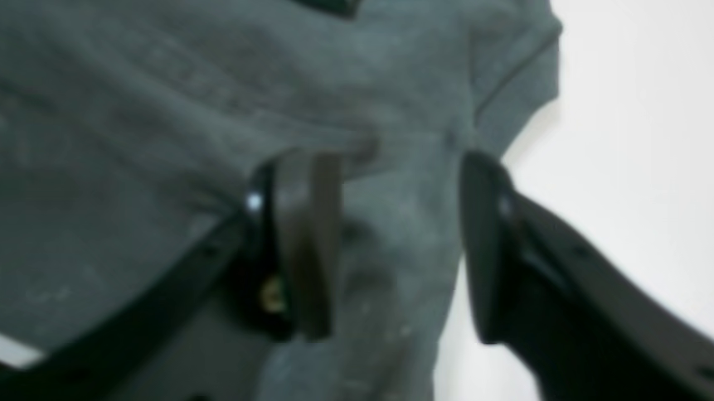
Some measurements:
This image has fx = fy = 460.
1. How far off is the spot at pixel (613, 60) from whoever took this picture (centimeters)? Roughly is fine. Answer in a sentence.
In this image, the depth of the spot at pixel (613, 60) is roughly 16 centimeters.
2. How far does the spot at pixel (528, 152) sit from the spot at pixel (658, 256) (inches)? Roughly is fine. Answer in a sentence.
The estimated distance from the spot at pixel (528, 152) to the spot at pixel (658, 256) is 3 inches.
